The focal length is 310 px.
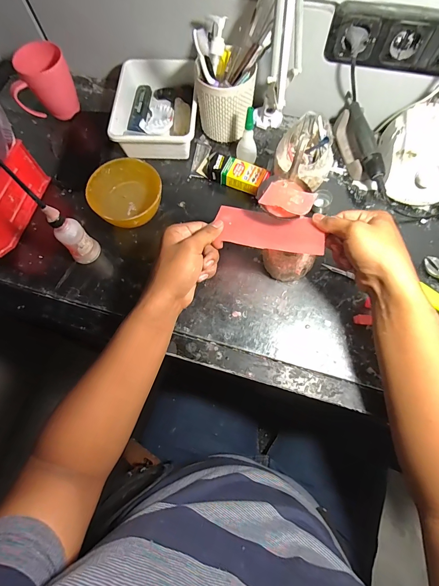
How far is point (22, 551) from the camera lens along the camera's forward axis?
0.819ft

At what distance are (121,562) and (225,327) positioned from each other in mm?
279

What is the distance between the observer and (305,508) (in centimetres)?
37.4

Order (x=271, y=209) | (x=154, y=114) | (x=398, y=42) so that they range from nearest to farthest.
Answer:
(x=271, y=209) → (x=398, y=42) → (x=154, y=114)

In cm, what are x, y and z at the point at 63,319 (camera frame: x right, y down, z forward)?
(-23.4, 3.9, 46.3)

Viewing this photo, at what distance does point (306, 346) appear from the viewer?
0.439m

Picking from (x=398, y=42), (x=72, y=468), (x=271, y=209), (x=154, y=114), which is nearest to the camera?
(x=72, y=468)

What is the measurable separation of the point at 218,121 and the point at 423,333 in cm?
44.2

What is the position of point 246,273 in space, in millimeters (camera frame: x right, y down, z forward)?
(41, -30, 478)

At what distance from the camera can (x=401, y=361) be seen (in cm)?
33.5

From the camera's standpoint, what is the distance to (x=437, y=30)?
0.428 metres

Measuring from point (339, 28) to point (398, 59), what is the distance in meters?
0.103

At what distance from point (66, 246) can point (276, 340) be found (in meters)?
0.331

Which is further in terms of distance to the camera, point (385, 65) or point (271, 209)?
point (385, 65)

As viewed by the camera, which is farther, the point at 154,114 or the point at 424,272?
the point at 154,114

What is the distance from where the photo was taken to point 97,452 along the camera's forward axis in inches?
13.94

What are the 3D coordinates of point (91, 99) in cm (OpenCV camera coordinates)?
(-25.2, -38.1, 60.9)

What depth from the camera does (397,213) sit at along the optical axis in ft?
1.671

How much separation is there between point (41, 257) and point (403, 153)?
58.4 cm

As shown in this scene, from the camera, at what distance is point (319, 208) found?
0.500 meters

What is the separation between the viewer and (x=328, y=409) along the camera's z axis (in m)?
0.636

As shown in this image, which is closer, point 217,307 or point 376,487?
point 217,307

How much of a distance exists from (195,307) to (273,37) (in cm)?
38.4
